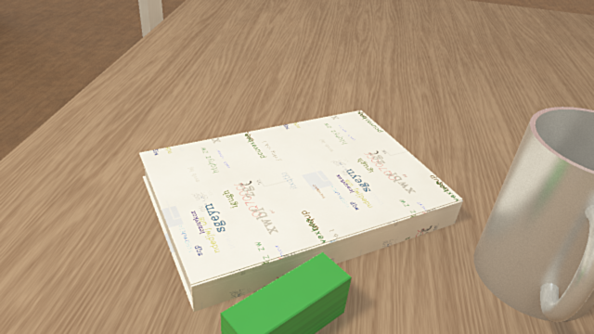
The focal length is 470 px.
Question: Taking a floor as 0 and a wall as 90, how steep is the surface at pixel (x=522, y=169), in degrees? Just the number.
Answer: 90

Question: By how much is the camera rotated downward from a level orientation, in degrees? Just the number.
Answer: 36

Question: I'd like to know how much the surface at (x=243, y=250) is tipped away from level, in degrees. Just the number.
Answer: 0

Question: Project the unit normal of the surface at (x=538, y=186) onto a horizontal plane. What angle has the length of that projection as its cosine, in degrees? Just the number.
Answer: 0

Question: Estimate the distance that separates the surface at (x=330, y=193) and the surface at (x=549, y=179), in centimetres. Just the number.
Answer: 14.7

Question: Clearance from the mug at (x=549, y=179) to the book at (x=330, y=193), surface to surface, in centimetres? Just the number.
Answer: 2.4

